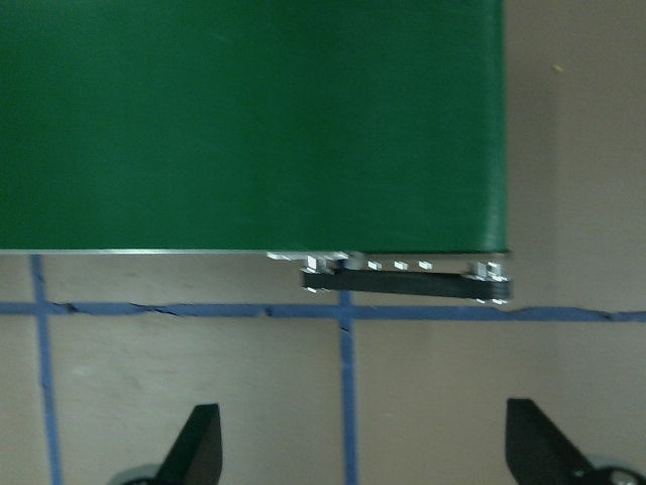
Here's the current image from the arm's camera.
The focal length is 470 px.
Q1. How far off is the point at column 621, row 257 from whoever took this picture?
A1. 12.5 in

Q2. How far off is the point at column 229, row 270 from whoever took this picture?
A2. 13.8 in

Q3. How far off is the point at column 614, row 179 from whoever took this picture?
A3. 12.3 in

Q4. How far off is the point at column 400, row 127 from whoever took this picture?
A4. 10.2 in

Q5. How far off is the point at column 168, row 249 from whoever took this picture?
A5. 10.9 in

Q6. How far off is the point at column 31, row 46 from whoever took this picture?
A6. 11.0 in

